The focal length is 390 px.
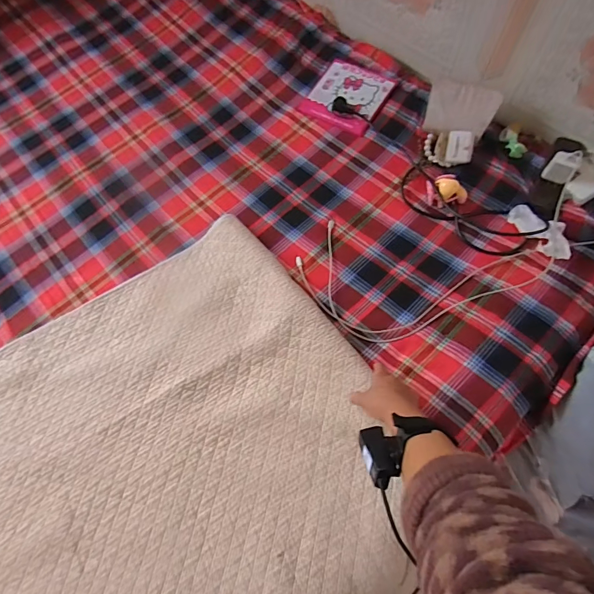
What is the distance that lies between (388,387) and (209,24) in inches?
42.59

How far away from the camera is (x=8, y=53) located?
3.477 ft

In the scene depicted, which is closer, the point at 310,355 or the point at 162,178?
the point at 310,355

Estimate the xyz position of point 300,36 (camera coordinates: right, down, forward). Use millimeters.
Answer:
(10, -684, 1013)

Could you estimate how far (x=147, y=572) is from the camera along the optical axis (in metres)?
0.591

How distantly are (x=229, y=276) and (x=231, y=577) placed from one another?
0.500 m

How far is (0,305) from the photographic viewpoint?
2.555ft

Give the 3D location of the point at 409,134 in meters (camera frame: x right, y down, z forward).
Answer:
(0.258, -0.373, 0.883)

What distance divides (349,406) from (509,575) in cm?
41.3

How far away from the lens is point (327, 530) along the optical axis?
1.947 ft

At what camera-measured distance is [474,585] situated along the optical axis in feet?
0.798

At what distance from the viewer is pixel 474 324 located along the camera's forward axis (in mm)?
710

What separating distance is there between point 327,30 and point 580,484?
116.0 cm

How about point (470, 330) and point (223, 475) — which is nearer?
point (223, 475)

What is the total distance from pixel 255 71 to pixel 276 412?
85.6 centimetres

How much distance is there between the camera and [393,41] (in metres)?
0.942

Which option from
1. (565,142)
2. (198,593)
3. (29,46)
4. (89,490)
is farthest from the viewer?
(29,46)

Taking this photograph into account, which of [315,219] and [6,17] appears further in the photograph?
[6,17]

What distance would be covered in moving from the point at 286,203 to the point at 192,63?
1.691ft

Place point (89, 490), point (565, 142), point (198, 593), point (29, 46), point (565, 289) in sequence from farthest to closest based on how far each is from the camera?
point (29, 46)
point (565, 142)
point (565, 289)
point (89, 490)
point (198, 593)

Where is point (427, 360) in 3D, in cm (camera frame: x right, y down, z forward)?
(23.5, 11.6, 69.8)

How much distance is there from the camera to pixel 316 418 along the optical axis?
660 millimetres

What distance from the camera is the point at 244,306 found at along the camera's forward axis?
74.2 cm
